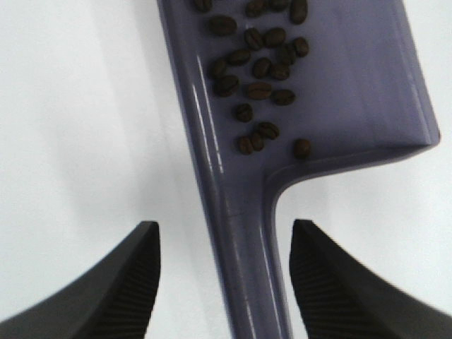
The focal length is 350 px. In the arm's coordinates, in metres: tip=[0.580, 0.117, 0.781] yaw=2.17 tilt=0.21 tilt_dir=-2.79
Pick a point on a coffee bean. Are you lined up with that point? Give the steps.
Coffee bean: at (258, 70)
Going straight down, the gripper lands at: (217, 201)
Offset right in the picture ≈ 0.019 m
Offset up in the picture ≈ 0.063 m
Picture right, in the arm's axes = (cos(yaw), sin(yaw)) = (cos(2.17), sin(2.17)) = (-0.564, 0.826)
Picture up, in the arm's axes = (-sin(yaw), cos(yaw)) = (-0.826, -0.564)
Move = offset right × picture right + offset up × picture up = 0.019 × (-0.564, 0.826) + 0.063 × (-0.826, -0.564) = (-0.063, -0.020) m
Target = tip + move = (0.580, 0.117) + (-0.063, -0.020) = (0.517, 0.097) m
Distance to move = √((-0.063)² + (-0.020)²) = 0.066 m
Lined up (within 0.02 m)? 0.066 ≥ 0.02, so no
